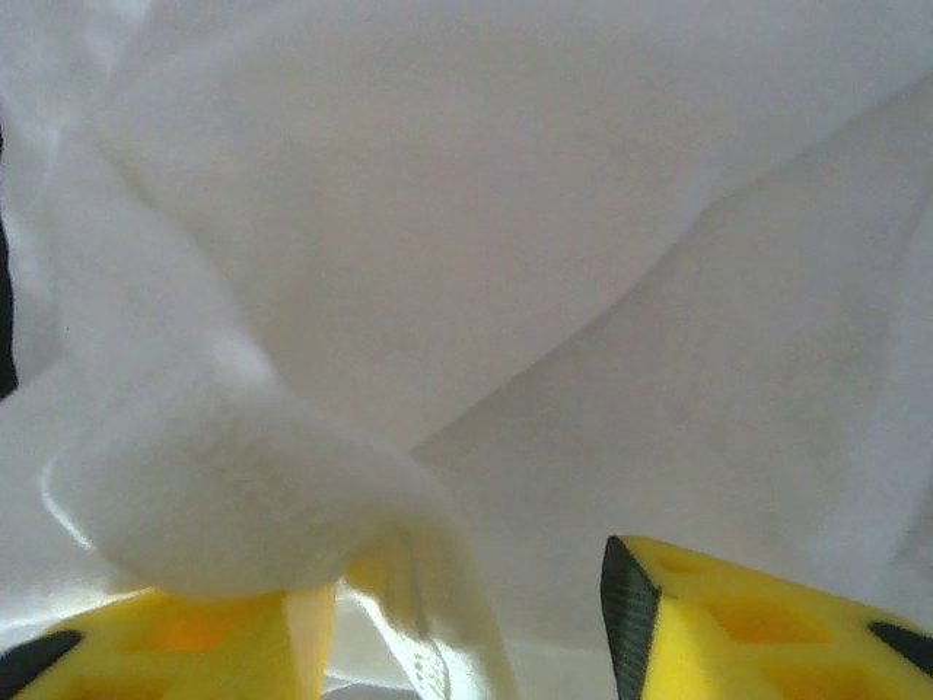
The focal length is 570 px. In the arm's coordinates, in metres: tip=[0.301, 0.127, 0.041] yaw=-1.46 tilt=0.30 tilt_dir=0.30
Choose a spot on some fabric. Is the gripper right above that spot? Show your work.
Fabric: pixel (522, 241)
Spot straight below the gripper: (468, 568)
Error right in the picture ~ 0.010 m
Error up in the picture ~ 0.052 m
Picture right, in the arm's axes = (cos(yaw), sin(yaw)) = (cos(-1.46), sin(-1.46)) = (0.111, -0.994)
Picture up, in the arm's axes = (-sin(yaw), cos(yaw)) = (0.994, 0.111)
Move = error right * picture right + error up * picture up = 0.010 * (0.111, -0.994) + 0.052 * (0.994, 0.111) = (0.053, -0.004) m
Target = tip + move = (0.301, 0.127) + (0.053, -0.004) = (0.354, 0.123) m
Length of the move = sqrt(0.053**2 + (-0.004)**2) = 0.053 m
Lined up (within 0.02 m)? 0.053 >= 0.02, so no
